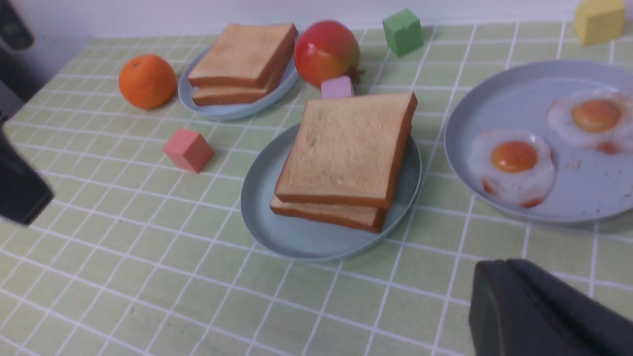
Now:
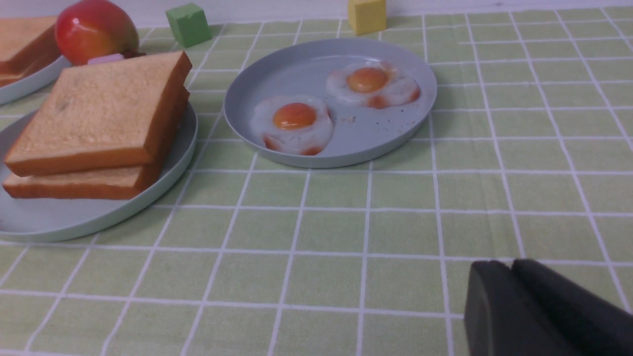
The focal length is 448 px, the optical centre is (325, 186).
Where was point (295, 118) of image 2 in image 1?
[515, 160]
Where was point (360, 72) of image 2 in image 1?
[589, 107]
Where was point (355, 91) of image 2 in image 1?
[582, 129]
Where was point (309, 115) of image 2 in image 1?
[530, 158]
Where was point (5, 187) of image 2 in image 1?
[271, 207]
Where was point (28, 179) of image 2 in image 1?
[289, 204]
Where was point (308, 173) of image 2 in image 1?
[528, 226]
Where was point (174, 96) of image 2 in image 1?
[404, 139]
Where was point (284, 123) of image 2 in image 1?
[502, 164]
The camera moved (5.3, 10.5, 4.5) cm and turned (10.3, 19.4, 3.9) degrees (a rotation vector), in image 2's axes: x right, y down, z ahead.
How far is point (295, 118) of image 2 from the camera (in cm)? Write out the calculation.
In image 1: (515, 160)
Lens distortion: small
Without the rotation = (515, 160) rotated by (-10.3, -19.4, -3.9) degrees = (354, 233)
Parallax in y = 233 − 118 = 115 px
Pixels from centre = 233 − 186 = 47 px
Depth = (focal length × move down − pixels from centre × move ahead) / parallax = (448 × 10.5 − 47 × 4.5) / 115 = (4704 − 211.5) / 115 = 4492.5 / 115 = 39.1 cm
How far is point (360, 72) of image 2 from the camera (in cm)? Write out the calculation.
In image 1: (589, 107)
Lens distortion: small
Without the rotation = (589, 107) rotated by (-10.3, -19.4, -3.9) degrees = (408, 183)
Parallax in y = 183 − 72 = 111 px
Pixels from centre = 183 − 186 = -3 px
Depth = (focal length × move down − pixels from centre × move ahead) / parallax = (448 × 10.5 − (-3) × 4.5) / 111 = (4704 − (-13.5)) / 111 = 4717.5 / 111 = 42.5 cm
